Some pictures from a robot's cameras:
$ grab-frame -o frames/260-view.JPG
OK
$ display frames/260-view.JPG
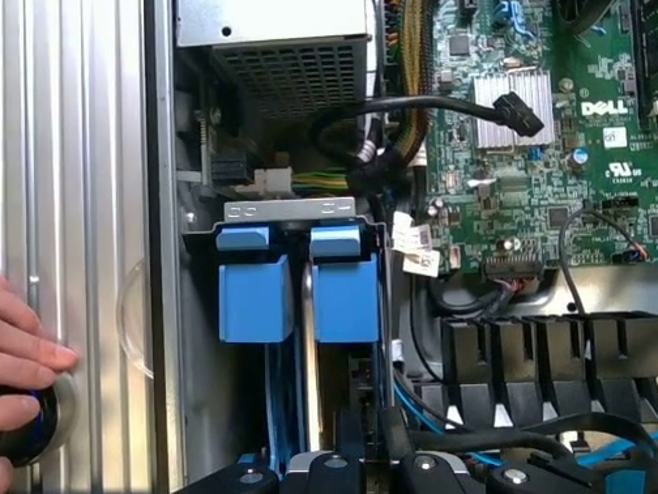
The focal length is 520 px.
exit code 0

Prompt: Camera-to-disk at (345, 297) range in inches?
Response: 6.7 inches

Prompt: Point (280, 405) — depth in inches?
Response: 7.6 inches

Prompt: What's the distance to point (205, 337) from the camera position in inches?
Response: 7.6 inches

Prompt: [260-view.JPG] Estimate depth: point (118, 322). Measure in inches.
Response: 13.5 inches

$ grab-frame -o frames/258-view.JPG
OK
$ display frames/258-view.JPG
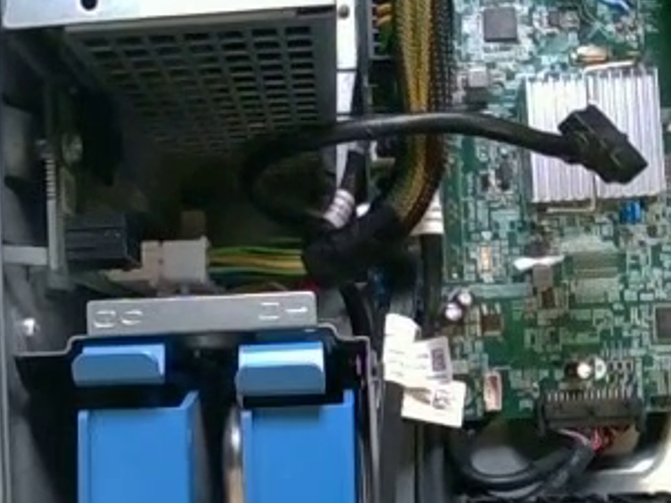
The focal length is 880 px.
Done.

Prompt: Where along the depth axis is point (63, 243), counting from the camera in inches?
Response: 7.2 inches

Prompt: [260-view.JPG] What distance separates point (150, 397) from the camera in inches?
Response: 13.4 inches

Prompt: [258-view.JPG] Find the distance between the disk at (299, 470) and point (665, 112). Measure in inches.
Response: 8.4 inches

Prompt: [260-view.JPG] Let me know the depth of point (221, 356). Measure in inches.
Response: 8.3 inches

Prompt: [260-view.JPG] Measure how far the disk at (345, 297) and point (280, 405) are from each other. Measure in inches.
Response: 2.1 inches

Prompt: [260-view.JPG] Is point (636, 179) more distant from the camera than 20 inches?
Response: no

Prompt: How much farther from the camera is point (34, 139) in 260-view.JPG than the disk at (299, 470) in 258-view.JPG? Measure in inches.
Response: 7.4 inches

